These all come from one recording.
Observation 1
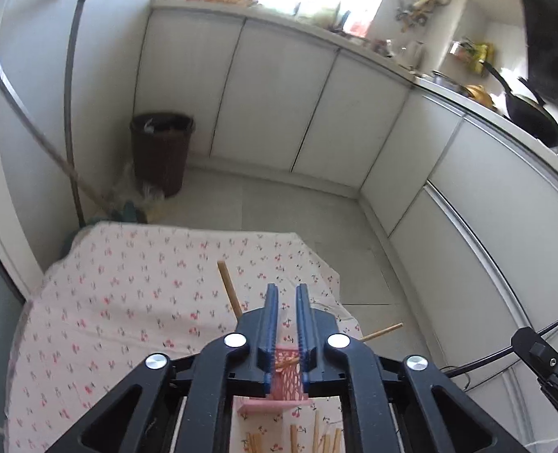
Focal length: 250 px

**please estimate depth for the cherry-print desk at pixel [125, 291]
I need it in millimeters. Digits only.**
357

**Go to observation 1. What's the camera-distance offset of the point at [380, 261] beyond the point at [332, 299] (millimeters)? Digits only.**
585

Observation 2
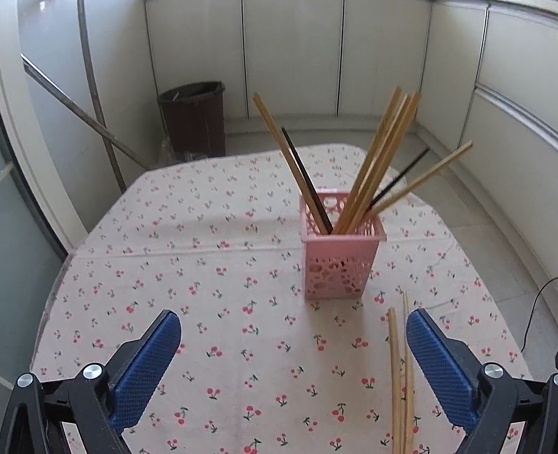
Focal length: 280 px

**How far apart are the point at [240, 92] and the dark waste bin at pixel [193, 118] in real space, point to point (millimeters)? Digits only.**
320

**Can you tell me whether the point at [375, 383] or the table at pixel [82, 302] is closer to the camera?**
point at [375, 383]

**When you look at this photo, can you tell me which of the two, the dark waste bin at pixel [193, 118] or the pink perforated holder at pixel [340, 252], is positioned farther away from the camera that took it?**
dark waste bin

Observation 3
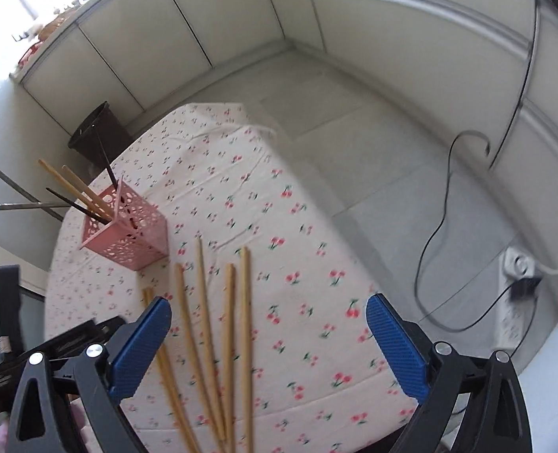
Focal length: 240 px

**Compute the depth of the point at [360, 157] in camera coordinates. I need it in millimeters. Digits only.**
609

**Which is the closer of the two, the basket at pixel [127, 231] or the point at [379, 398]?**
point at [379, 398]

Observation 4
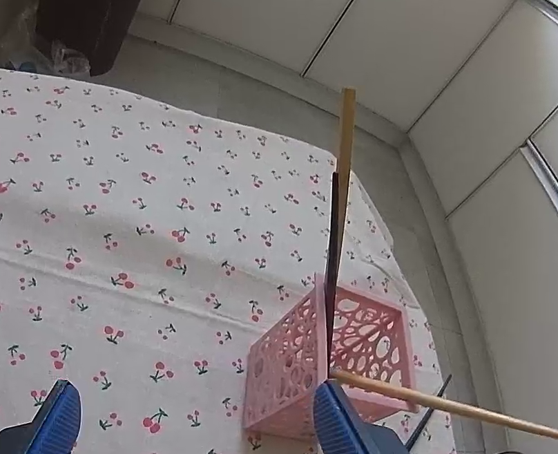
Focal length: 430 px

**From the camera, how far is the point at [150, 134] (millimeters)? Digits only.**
412

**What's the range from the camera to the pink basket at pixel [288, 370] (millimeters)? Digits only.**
250

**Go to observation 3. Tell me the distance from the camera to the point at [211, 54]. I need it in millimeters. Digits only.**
927

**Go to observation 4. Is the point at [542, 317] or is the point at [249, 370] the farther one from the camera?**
point at [542, 317]

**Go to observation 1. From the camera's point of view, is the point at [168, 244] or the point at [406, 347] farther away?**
point at [406, 347]

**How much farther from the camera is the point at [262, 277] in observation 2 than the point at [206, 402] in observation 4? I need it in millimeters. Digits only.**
64

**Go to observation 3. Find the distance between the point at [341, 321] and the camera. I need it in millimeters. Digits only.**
206

